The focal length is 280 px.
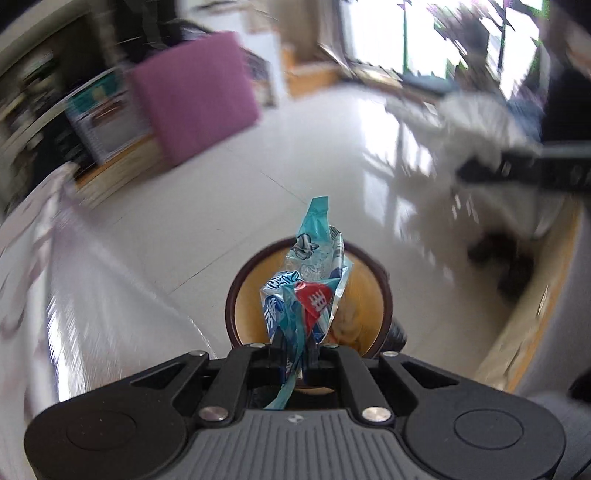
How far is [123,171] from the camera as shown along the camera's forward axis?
1.587 meters

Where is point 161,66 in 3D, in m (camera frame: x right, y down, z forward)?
(-0.786, -1.191, 1.147)

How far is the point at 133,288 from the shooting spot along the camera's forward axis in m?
0.368

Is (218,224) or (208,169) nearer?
(218,224)

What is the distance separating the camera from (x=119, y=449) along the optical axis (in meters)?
0.044

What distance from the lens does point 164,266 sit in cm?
116.4

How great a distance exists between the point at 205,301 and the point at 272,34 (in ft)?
6.504

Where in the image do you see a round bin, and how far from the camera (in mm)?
[240, 295], 421 mm

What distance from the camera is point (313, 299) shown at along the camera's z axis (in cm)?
12.1

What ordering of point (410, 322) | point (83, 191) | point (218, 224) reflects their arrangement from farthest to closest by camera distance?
point (83, 191) → point (218, 224) → point (410, 322)

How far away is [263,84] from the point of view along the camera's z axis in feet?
5.929

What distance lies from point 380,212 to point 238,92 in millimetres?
1269

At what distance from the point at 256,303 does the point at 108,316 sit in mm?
256

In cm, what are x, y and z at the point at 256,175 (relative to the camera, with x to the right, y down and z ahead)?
(-21.3, -52.0, 145.3)

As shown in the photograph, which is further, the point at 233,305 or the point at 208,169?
the point at 208,169

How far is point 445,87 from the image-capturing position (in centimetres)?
105.9

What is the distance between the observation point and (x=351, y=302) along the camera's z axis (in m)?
0.494

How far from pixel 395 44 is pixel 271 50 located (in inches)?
42.32
